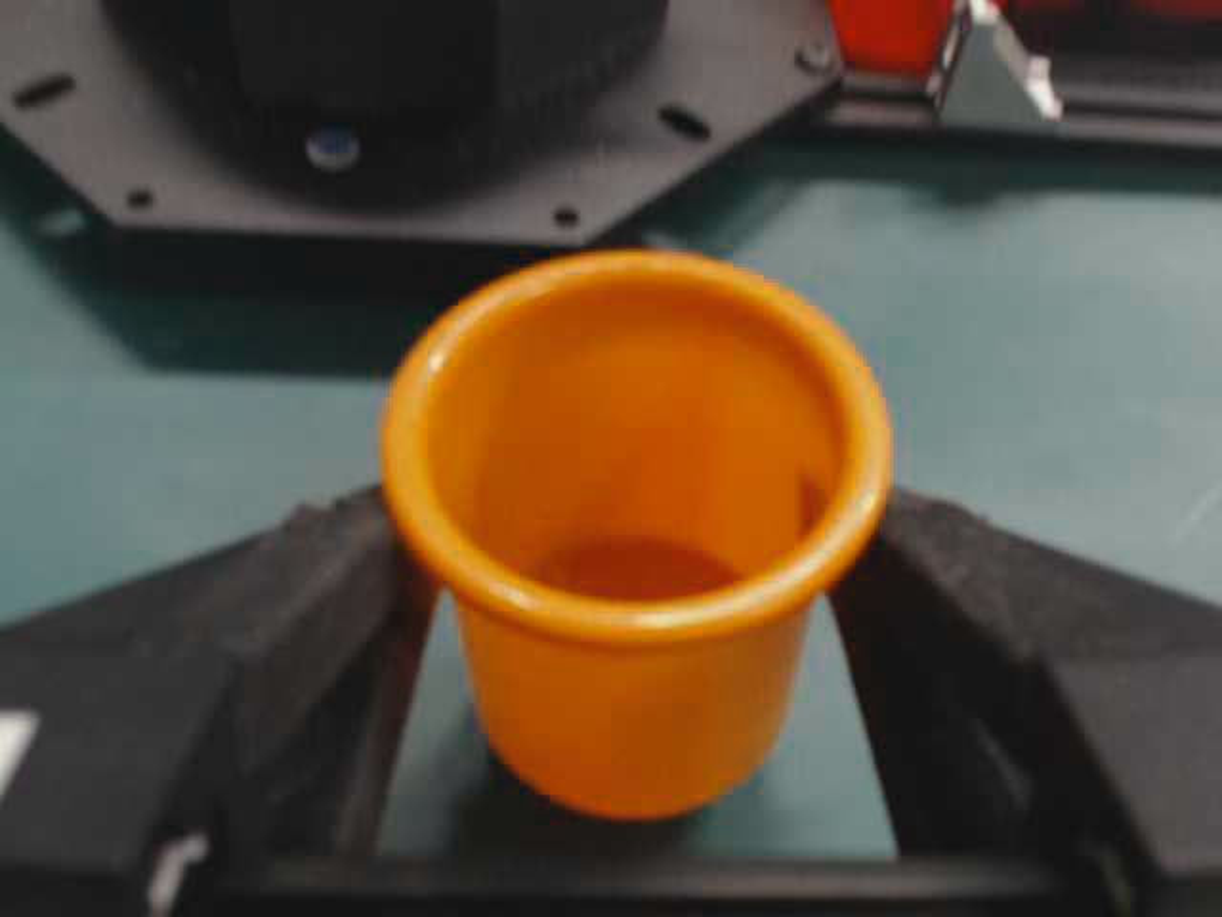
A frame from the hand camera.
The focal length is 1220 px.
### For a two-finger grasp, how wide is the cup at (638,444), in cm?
5.1 cm or so.

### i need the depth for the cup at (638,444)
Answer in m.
Its depth is about 0.163 m.

